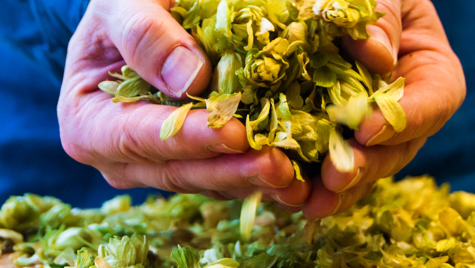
> How much distance separates the camera from the green hop cone at x=267, y=65?
About 17.2 centimeters.
> How wide is the green hop cone at x=267, y=65, for grasping purposes?
About 1.9 centimeters.
